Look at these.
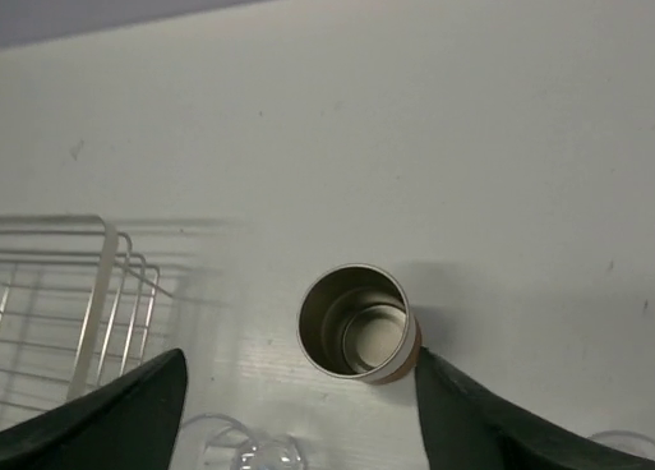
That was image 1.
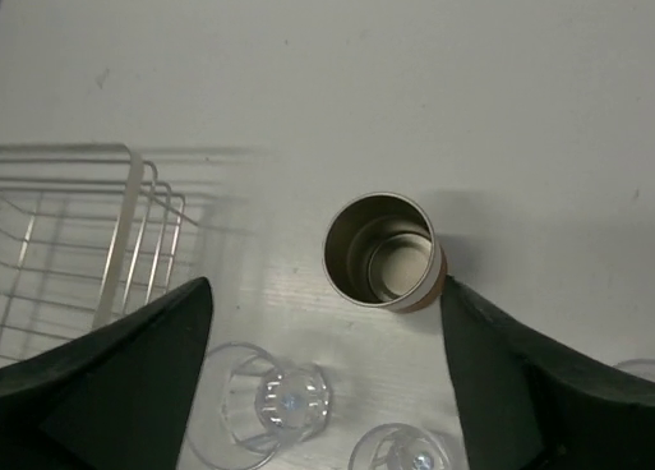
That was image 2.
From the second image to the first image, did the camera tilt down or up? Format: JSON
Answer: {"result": "up"}
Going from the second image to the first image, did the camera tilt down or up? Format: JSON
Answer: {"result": "up"}
